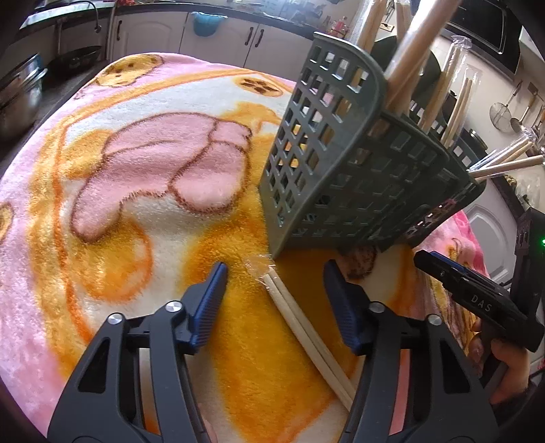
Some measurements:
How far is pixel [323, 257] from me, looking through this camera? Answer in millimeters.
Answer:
145 mm
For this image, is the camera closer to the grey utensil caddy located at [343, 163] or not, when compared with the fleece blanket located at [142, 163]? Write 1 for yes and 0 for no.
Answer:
1
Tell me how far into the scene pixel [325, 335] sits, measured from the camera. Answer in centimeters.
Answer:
11.1 cm
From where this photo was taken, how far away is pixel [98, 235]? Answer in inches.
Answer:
3.8 in
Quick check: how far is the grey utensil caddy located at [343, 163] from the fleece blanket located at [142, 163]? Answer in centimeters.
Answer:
14.5 cm
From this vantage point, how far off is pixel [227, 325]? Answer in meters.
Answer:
0.098 m
